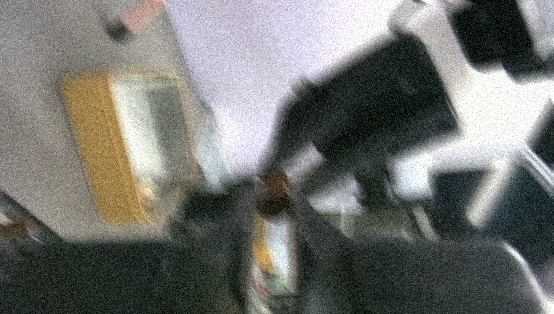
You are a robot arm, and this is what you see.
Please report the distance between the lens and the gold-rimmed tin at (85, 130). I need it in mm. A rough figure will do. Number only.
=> 310
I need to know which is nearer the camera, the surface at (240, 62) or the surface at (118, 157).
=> surface at (118, 157)
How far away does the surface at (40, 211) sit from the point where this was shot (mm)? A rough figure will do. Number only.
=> 265
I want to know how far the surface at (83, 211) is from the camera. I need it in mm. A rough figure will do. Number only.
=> 315
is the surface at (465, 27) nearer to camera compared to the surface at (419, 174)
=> Yes.
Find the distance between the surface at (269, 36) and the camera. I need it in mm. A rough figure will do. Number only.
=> 646
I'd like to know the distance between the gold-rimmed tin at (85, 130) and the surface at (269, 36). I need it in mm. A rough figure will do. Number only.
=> 460
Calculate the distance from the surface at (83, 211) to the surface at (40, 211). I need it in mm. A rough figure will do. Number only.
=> 51
